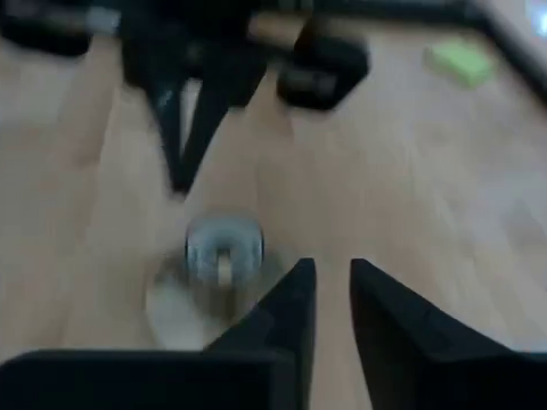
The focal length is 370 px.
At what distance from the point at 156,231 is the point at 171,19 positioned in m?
0.15

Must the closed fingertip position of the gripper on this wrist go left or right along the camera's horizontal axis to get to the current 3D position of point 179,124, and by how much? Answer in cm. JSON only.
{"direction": "left", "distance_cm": 6.2}

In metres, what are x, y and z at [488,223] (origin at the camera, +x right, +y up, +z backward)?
(0.196, -0.017, -0.324)

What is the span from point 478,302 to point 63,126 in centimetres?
37.9

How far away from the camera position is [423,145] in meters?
0.38

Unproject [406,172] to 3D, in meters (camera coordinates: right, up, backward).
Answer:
(0.129, 0.032, -0.353)

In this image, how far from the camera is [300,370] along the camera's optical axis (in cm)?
6.2

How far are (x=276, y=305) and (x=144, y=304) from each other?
199mm

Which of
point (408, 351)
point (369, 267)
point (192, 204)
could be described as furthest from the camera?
point (192, 204)

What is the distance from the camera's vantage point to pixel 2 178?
0.980 feet

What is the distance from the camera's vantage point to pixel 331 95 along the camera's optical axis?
0.763ft

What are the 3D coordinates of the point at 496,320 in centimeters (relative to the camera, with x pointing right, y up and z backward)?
(16.7, -8.7, -26.6)

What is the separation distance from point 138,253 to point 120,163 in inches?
3.62

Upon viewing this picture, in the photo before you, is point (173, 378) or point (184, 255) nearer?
point (173, 378)

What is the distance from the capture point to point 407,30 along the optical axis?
1.774ft

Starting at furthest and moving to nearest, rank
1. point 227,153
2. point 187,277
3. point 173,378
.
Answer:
point 227,153, point 187,277, point 173,378

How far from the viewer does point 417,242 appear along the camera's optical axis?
0.995 feet

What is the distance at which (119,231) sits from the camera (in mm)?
281

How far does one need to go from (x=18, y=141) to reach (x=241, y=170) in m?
0.19

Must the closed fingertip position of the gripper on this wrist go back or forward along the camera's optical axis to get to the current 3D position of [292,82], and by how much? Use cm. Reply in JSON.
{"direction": "forward", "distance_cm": 11.0}

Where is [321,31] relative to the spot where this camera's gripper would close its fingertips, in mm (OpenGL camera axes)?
(8, 112, -89)

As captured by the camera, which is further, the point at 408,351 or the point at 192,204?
the point at 192,204

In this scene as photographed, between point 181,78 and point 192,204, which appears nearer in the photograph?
point 181,78

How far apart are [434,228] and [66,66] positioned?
396mm

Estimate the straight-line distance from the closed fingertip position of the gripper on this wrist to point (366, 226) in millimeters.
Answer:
209

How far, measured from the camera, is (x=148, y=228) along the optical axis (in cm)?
28.5

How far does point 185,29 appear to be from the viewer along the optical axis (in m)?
0.17
